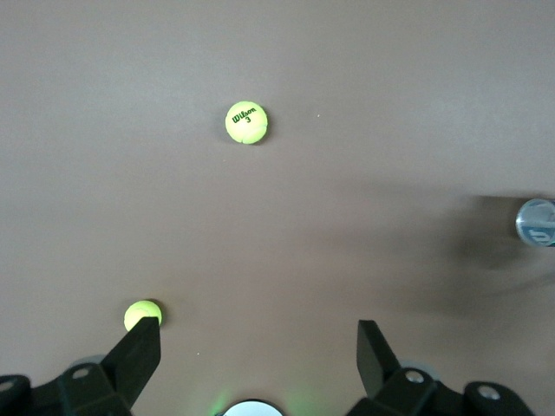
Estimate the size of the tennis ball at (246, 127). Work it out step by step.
Actual size ~ 6.6 cm
Edge pixels: (246, 101), (246, 143)
Size in pixels = 143 - 101 = 42 px
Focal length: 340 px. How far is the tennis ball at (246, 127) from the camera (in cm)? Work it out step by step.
Depth = focal length * actual size / size in pixels = 340 * 6.6 / 42 = 53.4 cm
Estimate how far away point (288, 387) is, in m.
0.706
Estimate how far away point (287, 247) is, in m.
0.640
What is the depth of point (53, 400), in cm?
10.0
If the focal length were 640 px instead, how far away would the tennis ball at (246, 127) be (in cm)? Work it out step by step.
Depth = focal length * actual size / size in pixels = 640 * 6.6 / 42 = 100.6 cm
